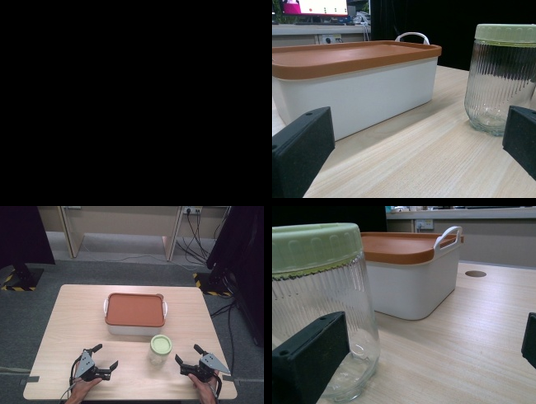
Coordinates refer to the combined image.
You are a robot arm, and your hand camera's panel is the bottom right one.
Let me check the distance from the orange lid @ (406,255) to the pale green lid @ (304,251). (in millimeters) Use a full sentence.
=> The distance from the orange lid @ (406,255) to the pale green lid @ (304,251) is 130 mm.
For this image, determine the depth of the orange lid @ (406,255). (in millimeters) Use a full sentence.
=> The orange lid @ (406,255) has a depth from the camera of 208 mm.
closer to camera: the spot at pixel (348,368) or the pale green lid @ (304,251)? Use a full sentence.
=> Of the spot at pixel (348,368) and the pale green lid @ (304,251), the lower depth value goes to the pale green lid @ (304,251).
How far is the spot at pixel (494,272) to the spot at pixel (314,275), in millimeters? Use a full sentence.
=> The distance of the spot at pixel (494,272) from the spot at pixel (314,275) is about 402 mm.
